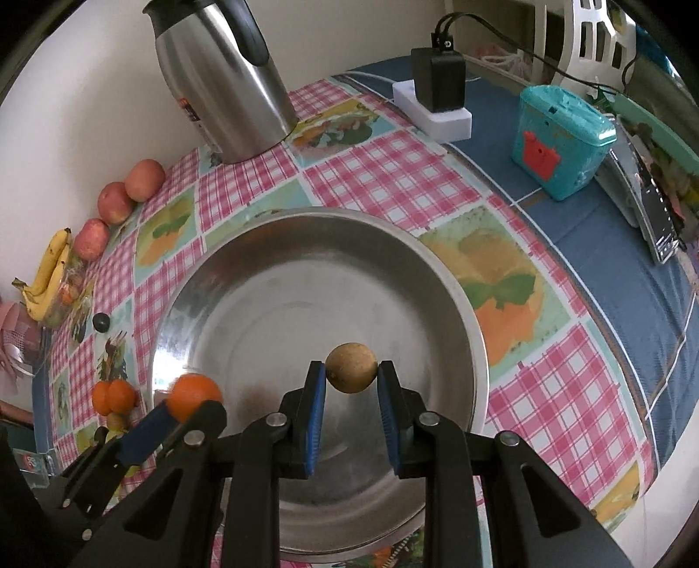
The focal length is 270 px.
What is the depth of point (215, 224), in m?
0.25
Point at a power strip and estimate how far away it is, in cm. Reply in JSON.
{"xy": [437, 118], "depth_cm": 20.7}
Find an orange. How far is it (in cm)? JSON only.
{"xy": [195, 396], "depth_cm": 13.7}
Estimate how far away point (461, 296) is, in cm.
13.5
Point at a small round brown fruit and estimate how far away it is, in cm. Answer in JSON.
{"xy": [352, 368], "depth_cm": 11.7}
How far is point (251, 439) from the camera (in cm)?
6.7
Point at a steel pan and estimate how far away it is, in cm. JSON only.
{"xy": [435, 306], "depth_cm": 14.9}
